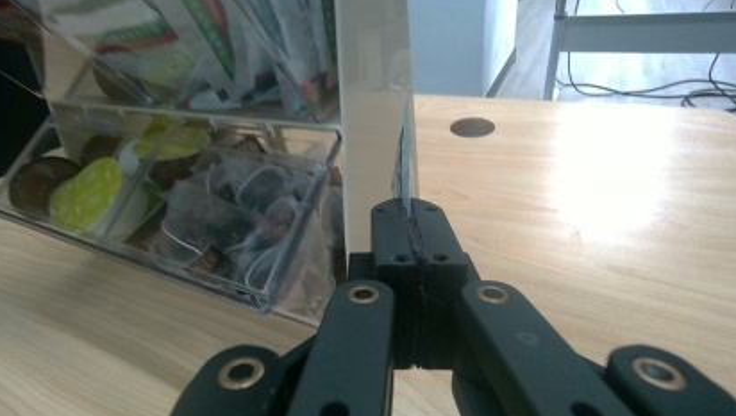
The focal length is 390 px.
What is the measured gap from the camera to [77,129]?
0.311 m

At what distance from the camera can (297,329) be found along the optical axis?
0.839 ft

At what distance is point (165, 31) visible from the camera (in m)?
0.167

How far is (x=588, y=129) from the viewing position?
40.3 centimetres

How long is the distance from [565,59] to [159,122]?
90.35 inches

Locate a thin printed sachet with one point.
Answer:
(404, 163)

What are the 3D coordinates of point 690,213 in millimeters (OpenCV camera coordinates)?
(244, 4, 289)

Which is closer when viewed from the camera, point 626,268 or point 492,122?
point 626,268

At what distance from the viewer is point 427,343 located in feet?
0.259

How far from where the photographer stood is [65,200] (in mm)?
252

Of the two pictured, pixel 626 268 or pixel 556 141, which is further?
pixel 556 141

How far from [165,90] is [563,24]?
5.968ft

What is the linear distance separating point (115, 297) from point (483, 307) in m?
0.321

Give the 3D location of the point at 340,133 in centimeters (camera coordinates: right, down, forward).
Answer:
(-1.4, -3.7, 19.2)

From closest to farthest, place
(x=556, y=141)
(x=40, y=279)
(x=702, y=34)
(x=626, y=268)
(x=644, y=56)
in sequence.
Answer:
(x=626, y=268) → (x=40, y=279) → (x=556, y=141) → (x=702, y=34) → (x=644, y=56)

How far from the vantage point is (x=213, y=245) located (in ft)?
0.716

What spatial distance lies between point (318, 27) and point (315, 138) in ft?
0.209

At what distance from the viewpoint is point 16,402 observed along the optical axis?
238 millimetres
